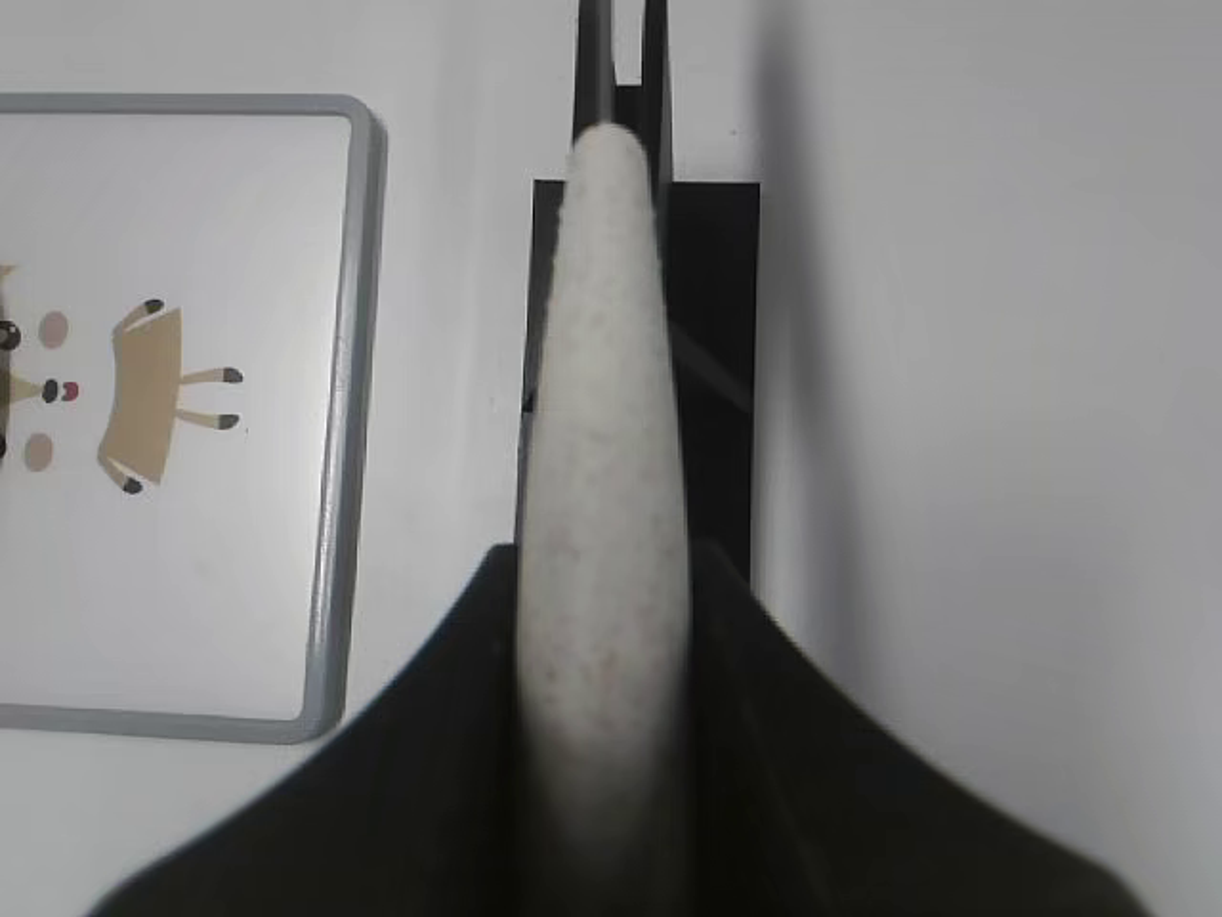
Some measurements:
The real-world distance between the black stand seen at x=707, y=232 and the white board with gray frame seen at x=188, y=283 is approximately 7.1 in.
